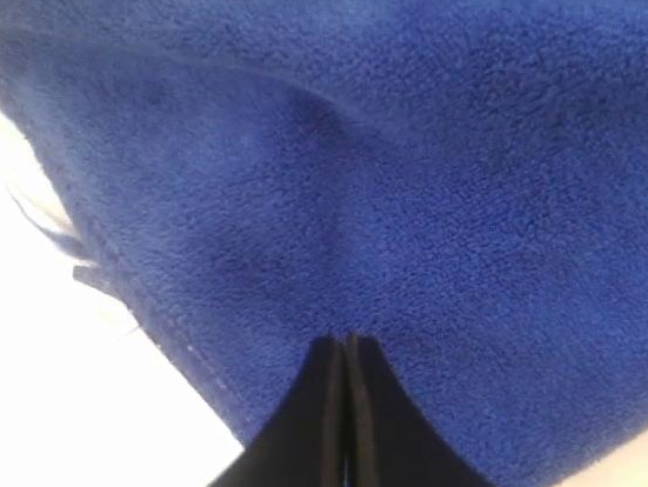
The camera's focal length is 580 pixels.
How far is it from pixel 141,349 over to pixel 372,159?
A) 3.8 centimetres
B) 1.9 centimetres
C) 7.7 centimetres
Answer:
C
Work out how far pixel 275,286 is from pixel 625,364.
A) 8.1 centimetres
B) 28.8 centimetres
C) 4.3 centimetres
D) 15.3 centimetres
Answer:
A
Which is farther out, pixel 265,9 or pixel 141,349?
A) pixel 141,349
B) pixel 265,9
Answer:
A
